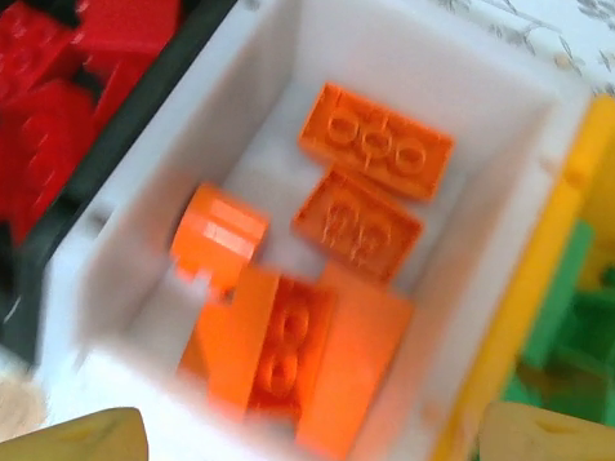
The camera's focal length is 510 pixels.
### In a y-up frame laid over the photo, is the y component of the offset vector from the orange brick at (x=351, y=131) toward the red lego at (x=25, y=51) positive or negative?
positive

### Which piece, right or left, would the red lego at (x=25, y=51) land in if the picture were sliced top to bottom at a point between the red lego at (x=25, y=51) and the orange brick at (x=351, y=131)?
left

### If a flashlight at the red lego at (x=25, y=51) were aimed straight at the orange brick at (x=351, y=131), which way across the photo would its beam point, left or right?
right

